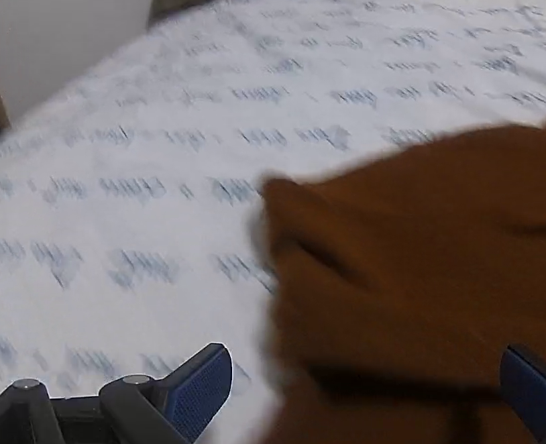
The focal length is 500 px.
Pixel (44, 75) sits 1.095 m from the camera.
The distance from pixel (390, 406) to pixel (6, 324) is 0.205 m.
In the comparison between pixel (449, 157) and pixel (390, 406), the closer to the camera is pixel (390, 406).
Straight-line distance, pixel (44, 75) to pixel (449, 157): 1.099 m.
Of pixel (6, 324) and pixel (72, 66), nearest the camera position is pixel (6, 324).
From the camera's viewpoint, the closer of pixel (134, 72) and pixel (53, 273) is pixel (53, 273).
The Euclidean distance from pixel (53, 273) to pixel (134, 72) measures 0.349 m.
